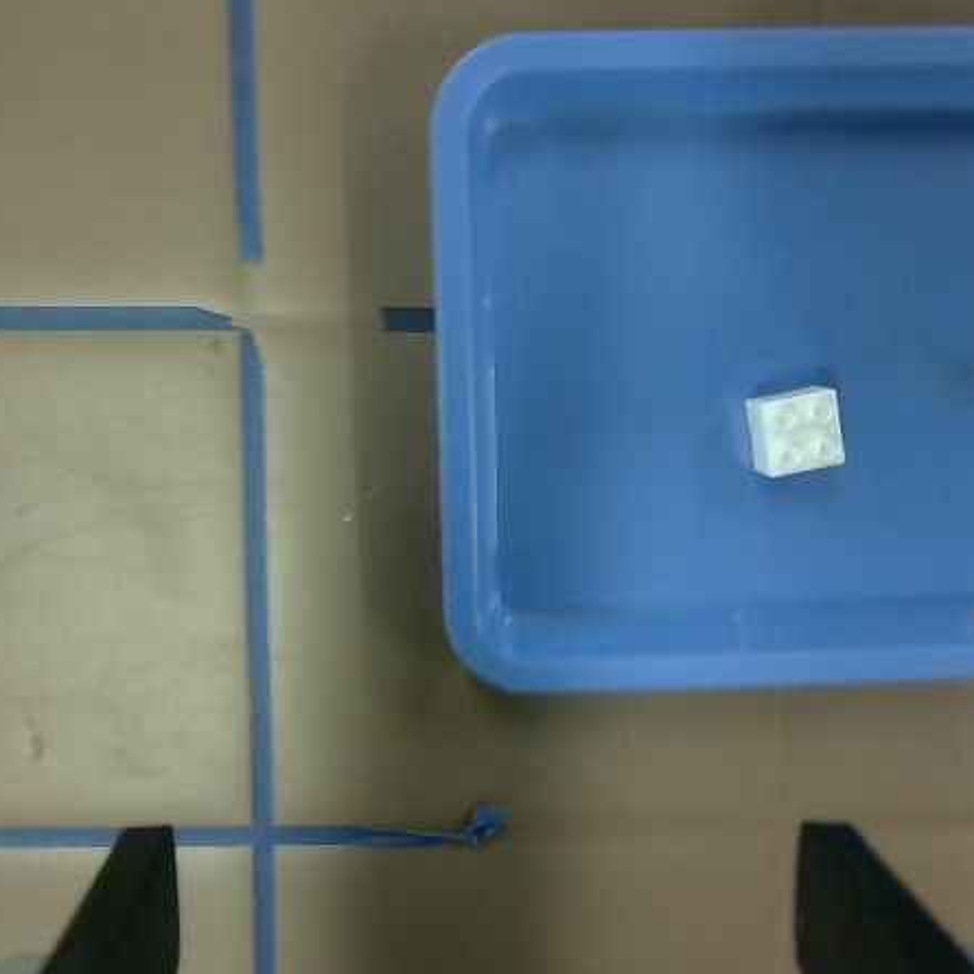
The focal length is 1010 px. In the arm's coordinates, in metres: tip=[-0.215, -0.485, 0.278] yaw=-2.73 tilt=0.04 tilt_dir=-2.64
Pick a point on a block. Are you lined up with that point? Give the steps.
Block: at (793, 425)
Spot straight below the gripper: (421, 529)
Error right in the image: about 0.156 m
Error up in the image: about 0.045 m
Image right, in the arm's axes = (cos(yaw), sin(yaw)) = (cos(-2.73), sin(-2.73)) = (-0.916, -0.400)
Image up, in the arm's axes = (-sin(yaw), cos(yaw)) = (0.400, -0.916)
Move = error right * image right + error up * image up = 0.156 * (-0.916, -0.400) + 0.045 * (0.400, -0.916) = (-0.125, -0.104) m
Target = tip + move = (-0.215, -0.485) + (-0.125, -0.104) = (-0.340, -0.589) m
Distance to move = sqrt((-0.125)^2 + (-0.104)^2) = 0.163 m
Lined up (within 0.02 m)? 0.163 >= 0.02, so no
